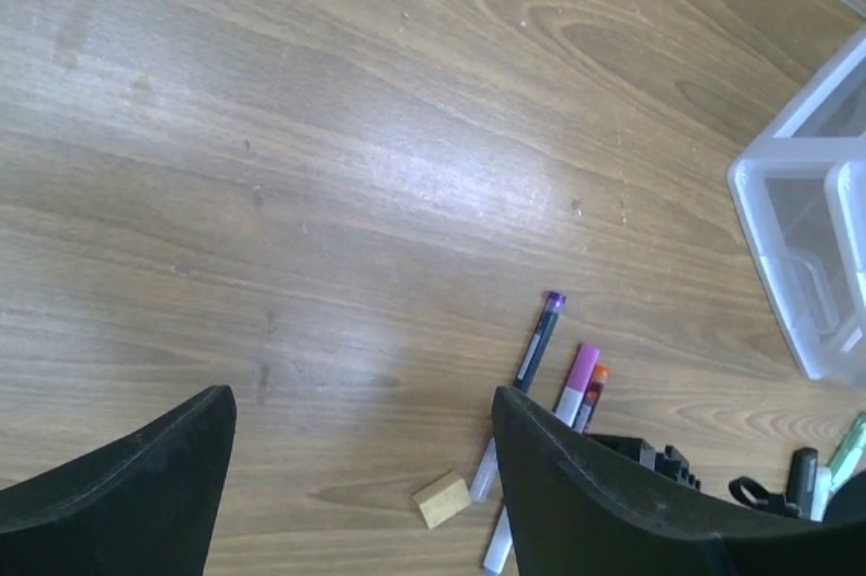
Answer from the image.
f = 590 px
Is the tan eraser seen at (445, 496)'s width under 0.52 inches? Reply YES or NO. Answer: NO.
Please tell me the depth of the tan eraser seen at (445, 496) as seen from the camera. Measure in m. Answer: 0.362 metres.
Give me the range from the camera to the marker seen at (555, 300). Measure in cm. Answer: 36.3 centimetres.
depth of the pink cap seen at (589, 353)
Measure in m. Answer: 0.384 metres.
